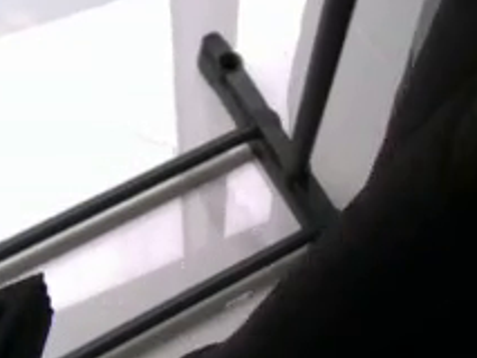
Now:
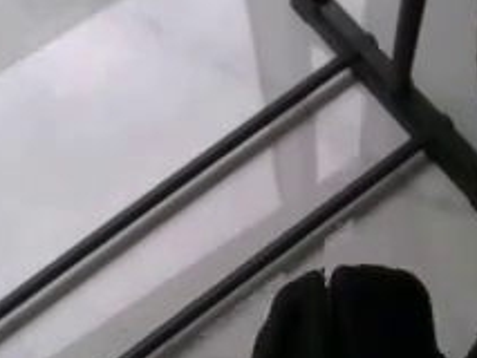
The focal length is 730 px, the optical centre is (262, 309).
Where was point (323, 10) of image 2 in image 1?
[229, 77]
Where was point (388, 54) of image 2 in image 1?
[289, 134]
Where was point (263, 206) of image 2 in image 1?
[133, 279]
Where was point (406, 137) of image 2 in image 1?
[297, 226]
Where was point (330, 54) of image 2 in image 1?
[231, 125]
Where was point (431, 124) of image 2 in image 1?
[322, 215]
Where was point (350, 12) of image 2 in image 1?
[259, 85]
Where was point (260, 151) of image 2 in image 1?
[142, 217]
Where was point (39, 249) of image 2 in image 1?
out of view
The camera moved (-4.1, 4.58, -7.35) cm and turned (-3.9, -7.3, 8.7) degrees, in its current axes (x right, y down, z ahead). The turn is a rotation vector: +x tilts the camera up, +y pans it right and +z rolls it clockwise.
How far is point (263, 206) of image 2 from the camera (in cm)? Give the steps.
In image 1: (133, 279)
Lens distortion: small
With the camera's turn undone = (133, 279) rotated by (3.9, 7.3, -8.7) degrees = (220, 243)
Disparity in x = 220 - 263 = -43 px
Pixels from centre = 220 - 262 = -42 px
Depth = (focal length * move right - pixels from centre * move ahead) / disparity = (730 * (-4.1) - (-42) * (-7.35)) / (-43) = (-2993 - 308.7) / (-43) = -3301.7 / (-43) = 76.8 cm
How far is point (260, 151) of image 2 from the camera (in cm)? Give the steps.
In image 1: (142, 217)
Lens distortion: small
With the camera's turn undone = (142, 217) rotated by (3.9, 7.3, -8.7) degrees = (219, 180)
Disparity in x = 219 - 260 = -41 px
Pixels from centre = 219 - 262 = -43 px
Depth = (focal length * move right - pixels from centre * move ahead) / disparity = (730 * (-4.1) - (-43) * (-7.35)) / (-41) = (-2993 - 316.05) / (-41) = -3309.05 / (-41) = 80.7 cm
